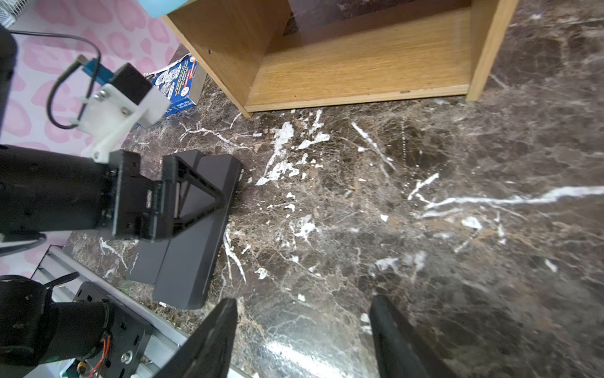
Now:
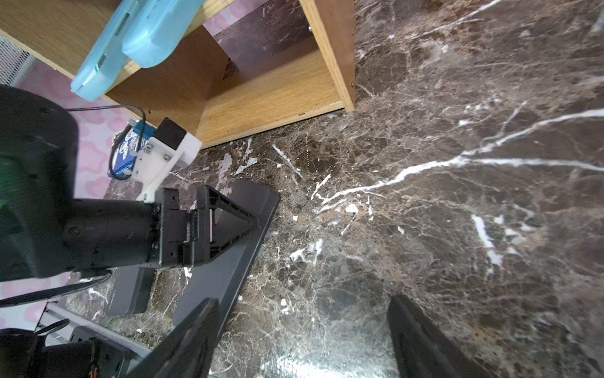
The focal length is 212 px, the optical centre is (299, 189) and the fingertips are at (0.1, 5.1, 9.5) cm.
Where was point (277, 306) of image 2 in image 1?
[356, 321]
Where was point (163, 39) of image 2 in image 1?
out of view
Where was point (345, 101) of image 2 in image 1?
[474, 86]
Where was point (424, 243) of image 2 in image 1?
[590, 291]
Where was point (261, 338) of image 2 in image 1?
[331, 354]
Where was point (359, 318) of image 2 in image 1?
[482, 365]
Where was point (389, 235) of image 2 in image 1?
[532, 268]
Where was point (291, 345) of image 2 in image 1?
[375, 373]
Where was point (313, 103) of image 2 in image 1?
[423, 81]
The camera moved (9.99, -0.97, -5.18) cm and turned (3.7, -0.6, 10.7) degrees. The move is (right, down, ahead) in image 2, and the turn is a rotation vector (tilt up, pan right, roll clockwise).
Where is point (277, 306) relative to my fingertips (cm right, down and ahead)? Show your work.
Same point in image 1: (356, 321)
Lens distortion: small
With the camera's turn undone = (356, 321) rotated by (-3.7, 0.6, -10.7) degrees = (387, 327)
Shift in x = 387 - 277 = 110 px
Pixels from centre = 387 - 299 = 88 px
Depth = (focal length * move right - pixels from centre * move ahead) / shift = (212 * 9.99 - 88 * (-5.18)) / 110 = (2117.88 - (-455.84)) / 110 = 2573.72 / 110 = 23.4 cm
Right of the camera ≈ -2.4 cm
Down from the camera ≈ 12.0 cm
From the fingertips = (right, down, depth) - fingertips = (-2.4, 12.0, 23.4) - (0.1, 5.1, 9.5) = (-2.5, 6.9, 13.9) cm
Between the fingers? no
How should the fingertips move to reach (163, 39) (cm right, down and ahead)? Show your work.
Same point in image 1: out of view, so can't triangulate
Depth by eye ≈ 16.9 cm
Right of the camera ≈ -10.9 cm
Down from the camera ≈ -11.2 cm
From the fingertips = (right, down, depth) - fingertips = (-10.9, -11.2, 16.9) - (0.1, 5.1, 9.5) = (-11.0, -16.3, 7.4) cm
Between the fingers? no
